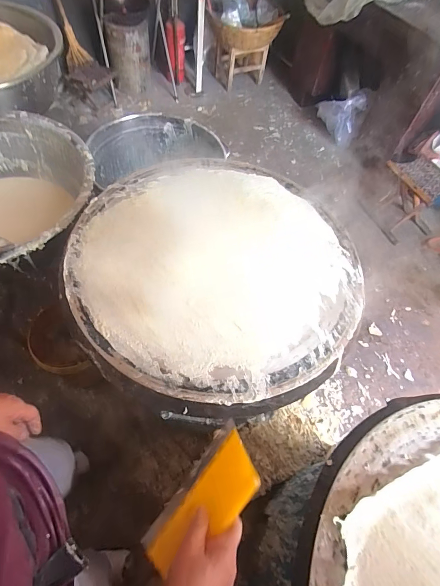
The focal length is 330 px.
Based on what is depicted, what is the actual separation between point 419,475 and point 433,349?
47.02 inches

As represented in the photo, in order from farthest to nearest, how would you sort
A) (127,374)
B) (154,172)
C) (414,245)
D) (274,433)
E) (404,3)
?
1. (404,3)
2. (414,245)
3. (274,433)
4. (154,172)
5. (127,374)

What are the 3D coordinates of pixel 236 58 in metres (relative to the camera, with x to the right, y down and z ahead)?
(0.120, -1.704, 2.338)

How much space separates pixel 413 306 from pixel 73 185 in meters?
1.566

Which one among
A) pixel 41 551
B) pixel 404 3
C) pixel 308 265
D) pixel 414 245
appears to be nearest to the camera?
pixel 41 551

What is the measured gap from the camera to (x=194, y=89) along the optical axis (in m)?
2.360

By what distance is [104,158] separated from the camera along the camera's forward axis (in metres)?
1.323

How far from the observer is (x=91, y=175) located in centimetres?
86.4

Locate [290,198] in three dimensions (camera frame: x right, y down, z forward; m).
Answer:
(0.180, -0.242, 0.831)

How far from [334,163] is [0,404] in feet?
6.938

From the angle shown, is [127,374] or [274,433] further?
[274,433]

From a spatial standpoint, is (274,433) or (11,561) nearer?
(11,561)

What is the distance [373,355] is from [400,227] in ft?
2.487

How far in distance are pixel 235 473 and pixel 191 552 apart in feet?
0.319

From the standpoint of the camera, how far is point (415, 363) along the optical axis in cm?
144.5

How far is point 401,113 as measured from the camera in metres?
1.816

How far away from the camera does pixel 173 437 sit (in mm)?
1171

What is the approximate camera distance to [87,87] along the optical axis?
2135mm

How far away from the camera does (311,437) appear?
1063mm

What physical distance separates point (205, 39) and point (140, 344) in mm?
2531

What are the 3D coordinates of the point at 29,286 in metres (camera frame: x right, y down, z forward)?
(-0.819, -0.030, 1.387)

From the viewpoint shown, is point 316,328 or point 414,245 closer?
point 316,328

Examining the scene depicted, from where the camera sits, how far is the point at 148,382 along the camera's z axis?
56.1cm
